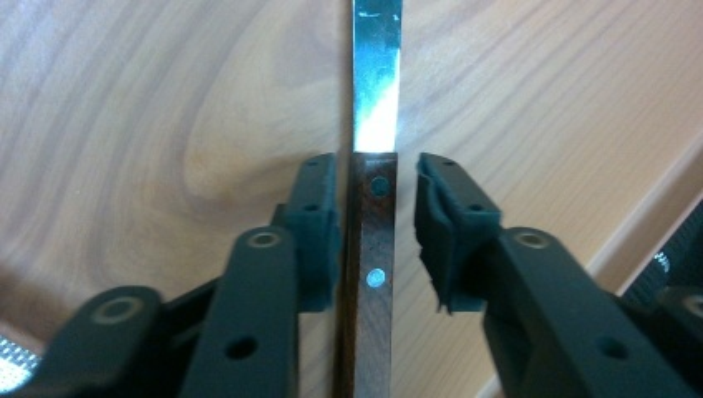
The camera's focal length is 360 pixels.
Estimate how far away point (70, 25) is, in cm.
8.4
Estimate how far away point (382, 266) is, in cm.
9.9
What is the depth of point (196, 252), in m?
0.102
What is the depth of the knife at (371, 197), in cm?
9.2
